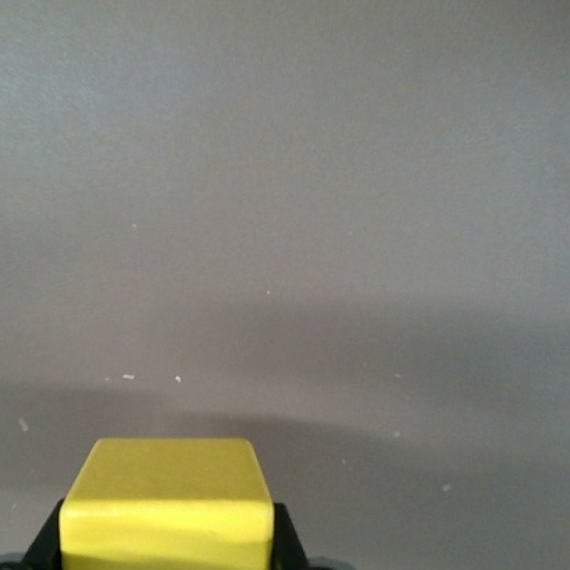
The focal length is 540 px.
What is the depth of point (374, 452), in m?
0.240
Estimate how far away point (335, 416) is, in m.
0.237
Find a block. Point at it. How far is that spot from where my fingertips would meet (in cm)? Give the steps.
Where the fingertips would meet: at (176, 531), depth ≈ 16.4 cm
Block: at (167, 520), depth ≈ 13.0 cm
Ahead = object depth − fingertip depth = 13.0 − 16.4 = -3.4 cm
Right of the fingertips ≈ 0.0 cm
Down from the fingertips ≈ -1.5 cm
Total distance = √(ahead² + right² + down²) = √((-3.4)² + 0.0² + (-1.5)²) = 3.7 cm
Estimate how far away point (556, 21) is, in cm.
19.9
